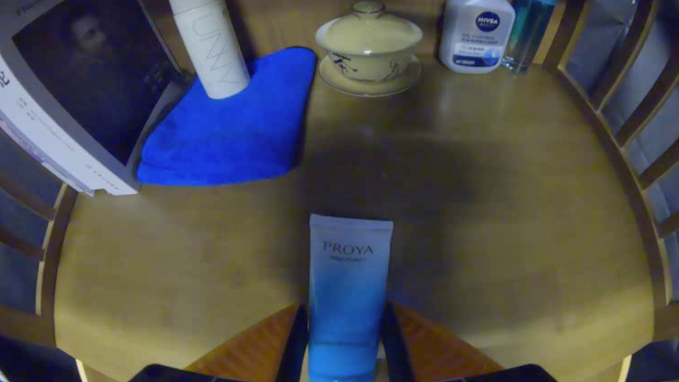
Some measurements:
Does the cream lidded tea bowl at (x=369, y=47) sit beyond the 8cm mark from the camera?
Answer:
Yes
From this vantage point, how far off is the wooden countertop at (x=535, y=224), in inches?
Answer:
6.2in
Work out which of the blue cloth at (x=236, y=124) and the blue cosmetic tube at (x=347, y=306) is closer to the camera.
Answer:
The blue cosmetic tube
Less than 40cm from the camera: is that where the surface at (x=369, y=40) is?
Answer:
Yes
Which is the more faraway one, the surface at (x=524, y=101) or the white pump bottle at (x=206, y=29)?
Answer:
The surface at (x=524, y=101)
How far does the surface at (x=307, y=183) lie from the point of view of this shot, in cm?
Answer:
19.0cm
